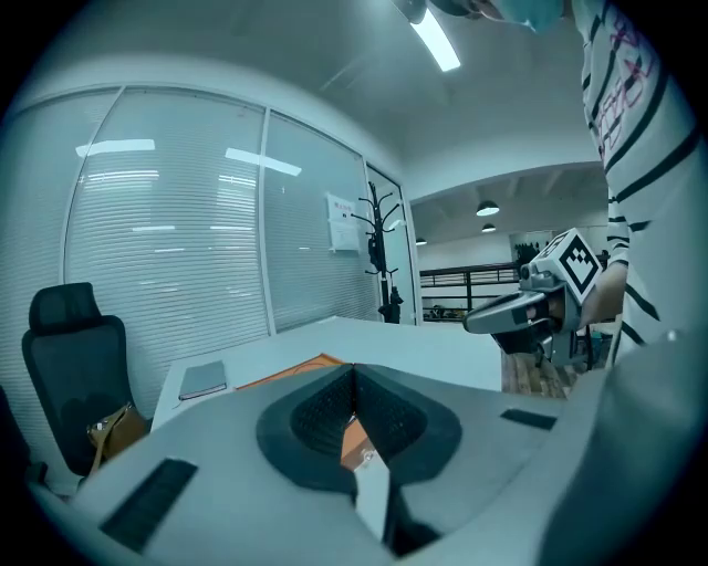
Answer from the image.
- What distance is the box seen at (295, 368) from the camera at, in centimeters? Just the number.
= 38.6
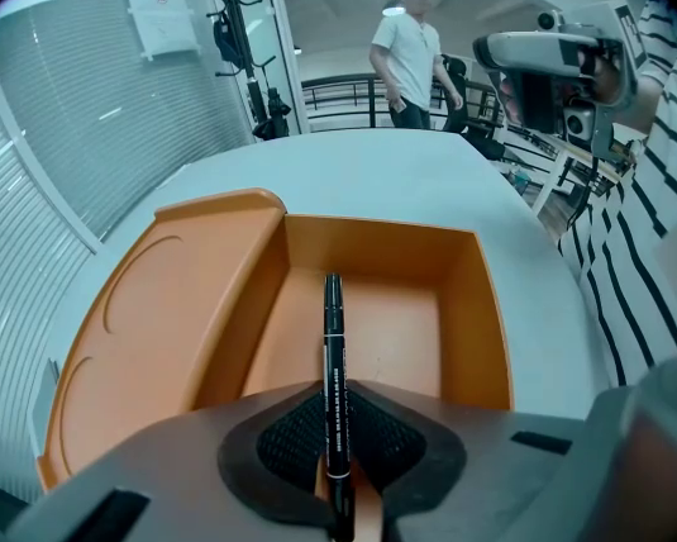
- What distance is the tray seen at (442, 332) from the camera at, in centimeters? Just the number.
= 11.8
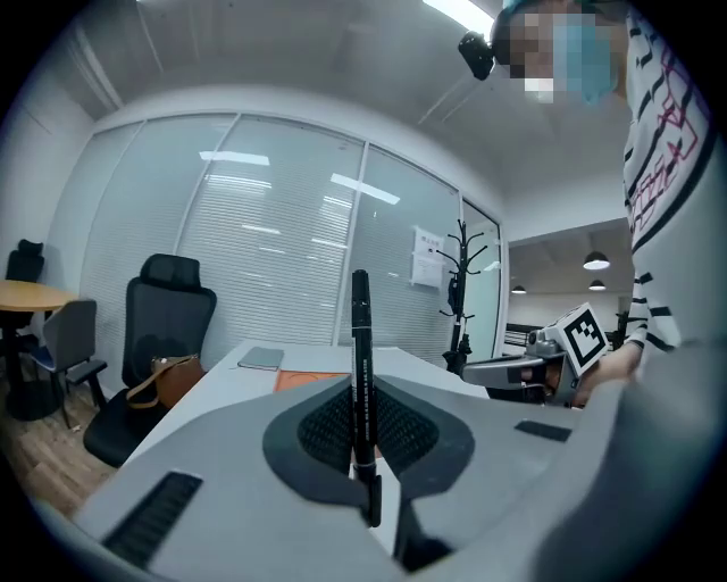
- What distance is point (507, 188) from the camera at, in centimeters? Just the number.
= 196.5
